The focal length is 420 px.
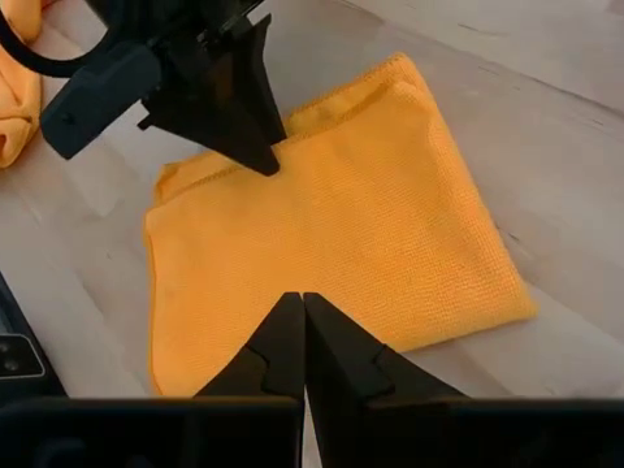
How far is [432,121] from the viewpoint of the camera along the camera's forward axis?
236 mm

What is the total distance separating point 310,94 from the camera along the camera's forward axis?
285mm

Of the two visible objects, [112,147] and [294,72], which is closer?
[294,72]

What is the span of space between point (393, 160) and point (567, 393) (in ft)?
0.448

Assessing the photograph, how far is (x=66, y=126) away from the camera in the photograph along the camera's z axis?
0.550 ft

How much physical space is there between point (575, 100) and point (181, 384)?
0.869 ft

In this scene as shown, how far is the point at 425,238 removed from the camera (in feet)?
0.736

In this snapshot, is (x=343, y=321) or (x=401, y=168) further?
(x=401, y=168)

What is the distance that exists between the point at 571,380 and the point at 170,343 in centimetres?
21.2

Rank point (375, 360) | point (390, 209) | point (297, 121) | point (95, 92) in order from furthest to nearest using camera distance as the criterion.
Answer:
point (297, 121), point (390, 209), point (95, 92), point (375, 360)

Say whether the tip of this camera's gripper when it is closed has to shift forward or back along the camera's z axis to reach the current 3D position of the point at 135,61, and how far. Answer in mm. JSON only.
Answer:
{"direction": "forward", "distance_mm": 58}

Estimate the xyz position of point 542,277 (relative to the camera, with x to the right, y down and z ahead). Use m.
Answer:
(0.107, 0.020, 0.207)

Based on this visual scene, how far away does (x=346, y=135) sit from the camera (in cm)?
25.8

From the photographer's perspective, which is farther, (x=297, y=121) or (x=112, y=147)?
(x=112, y=147)

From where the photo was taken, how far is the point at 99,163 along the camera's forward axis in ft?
1.115

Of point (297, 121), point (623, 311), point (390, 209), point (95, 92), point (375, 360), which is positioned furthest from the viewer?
point (297, 121)

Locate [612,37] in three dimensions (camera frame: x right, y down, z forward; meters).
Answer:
(0.151, -0.100, 0.229)

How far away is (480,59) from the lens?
0.821 feet

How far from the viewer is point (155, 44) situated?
0.624 feet

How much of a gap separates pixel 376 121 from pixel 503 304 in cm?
12.1

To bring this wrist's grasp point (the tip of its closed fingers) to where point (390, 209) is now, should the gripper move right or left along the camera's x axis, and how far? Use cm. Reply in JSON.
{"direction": "right", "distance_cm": 4.3}

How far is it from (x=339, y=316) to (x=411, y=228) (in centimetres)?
14.6

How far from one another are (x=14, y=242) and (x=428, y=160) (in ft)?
1.143

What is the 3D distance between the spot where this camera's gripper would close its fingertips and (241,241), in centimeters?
16.2

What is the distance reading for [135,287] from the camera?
288 millimetres

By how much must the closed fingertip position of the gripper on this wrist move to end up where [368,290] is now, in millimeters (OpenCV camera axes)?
(30, 11, 118)

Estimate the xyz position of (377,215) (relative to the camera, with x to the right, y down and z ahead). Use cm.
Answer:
(3.5, -1.0, 23.7)
